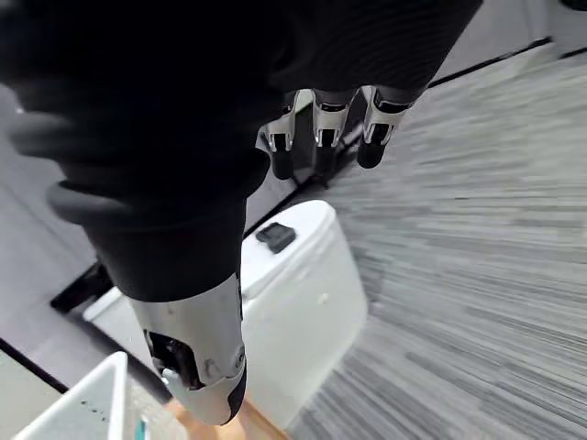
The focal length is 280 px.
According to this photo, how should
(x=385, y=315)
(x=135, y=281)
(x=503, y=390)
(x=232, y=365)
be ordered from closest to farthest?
(x=135, y=281) → (x=232, y=365) → (x=503, y=390) → (x=385, y=315)

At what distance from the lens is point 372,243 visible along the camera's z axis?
124.5cm

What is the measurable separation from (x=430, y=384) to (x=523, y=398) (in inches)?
7.30

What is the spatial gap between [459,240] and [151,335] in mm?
1123

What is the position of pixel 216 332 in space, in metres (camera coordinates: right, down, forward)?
(-0.019, 0.027, 0.074)

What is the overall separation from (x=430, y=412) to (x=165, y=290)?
801 millimetres

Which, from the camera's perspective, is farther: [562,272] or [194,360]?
[562,272]

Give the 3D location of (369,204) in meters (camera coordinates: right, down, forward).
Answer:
(0.453, -0.142, 1.515)

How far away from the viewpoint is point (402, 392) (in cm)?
71.6

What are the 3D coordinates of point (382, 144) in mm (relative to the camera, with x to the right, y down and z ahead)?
(57, -51, 163)

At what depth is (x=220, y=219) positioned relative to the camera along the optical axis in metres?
0.060

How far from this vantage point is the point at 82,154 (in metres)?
0.045

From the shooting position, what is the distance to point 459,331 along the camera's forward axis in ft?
2.470

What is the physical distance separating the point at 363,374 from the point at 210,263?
0.890m

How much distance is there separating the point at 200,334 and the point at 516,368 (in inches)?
32.59

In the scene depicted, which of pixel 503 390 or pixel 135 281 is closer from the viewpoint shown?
pixel 135 281

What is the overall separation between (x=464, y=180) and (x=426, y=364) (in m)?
0.880

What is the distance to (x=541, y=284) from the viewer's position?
2.403 ft

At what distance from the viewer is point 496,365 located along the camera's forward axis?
648mm

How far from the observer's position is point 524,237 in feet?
2.826

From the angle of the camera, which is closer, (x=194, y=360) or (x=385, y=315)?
(x=194, y=360)

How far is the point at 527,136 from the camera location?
1223mm

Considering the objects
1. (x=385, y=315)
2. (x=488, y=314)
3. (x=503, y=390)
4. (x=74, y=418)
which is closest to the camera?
(x=74, y=418)
